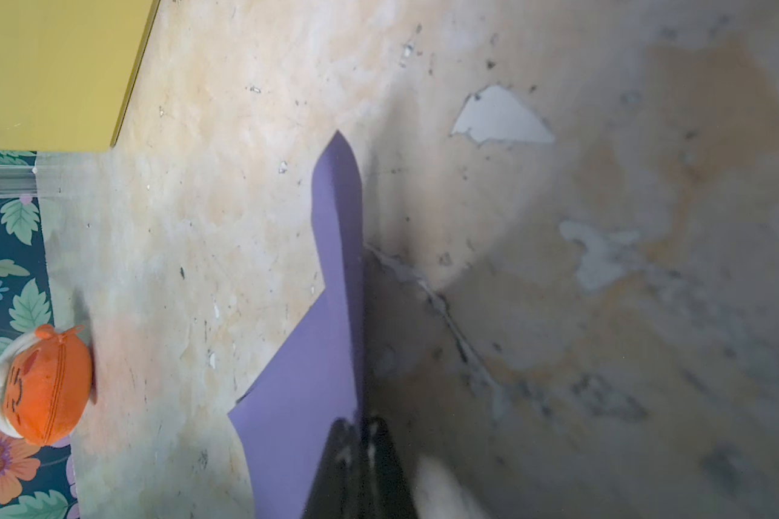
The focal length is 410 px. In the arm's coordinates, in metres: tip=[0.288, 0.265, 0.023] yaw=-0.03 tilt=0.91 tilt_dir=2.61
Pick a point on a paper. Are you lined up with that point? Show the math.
Paper: pixel (308, 389)
Where the gripper would land if lowered vertically: (394, 415)
Gap right in the picture ~ -0.032 m
Gap up in the picture ~ -0.004 m
Picture right, in the arm's axes = (cos(yaw), sin(yaw)) = (cos(-0.03), sin(-0.03)) = (1.000, -0.030)
Picture up, in the arm's axes = (-sin(yaw), cos(yaw)) = (0.030, 1.000)
Move = gap right * picture right + gap up * picture up = -0.032 * (1.000, -0.030) + (-0.004) * (0.030, 1.000) = (-0.032, -0.003) m
Target = tip + move = (0.288, 0.265) + (-0.032, -0.003) = (0.256, 0.262) m
Distance to move = sqrt((-0.032)**2 + (-0.003)**2) = 0.032 m
Lined up (within 0.02 m)? 0.032 >= 0.02, so no
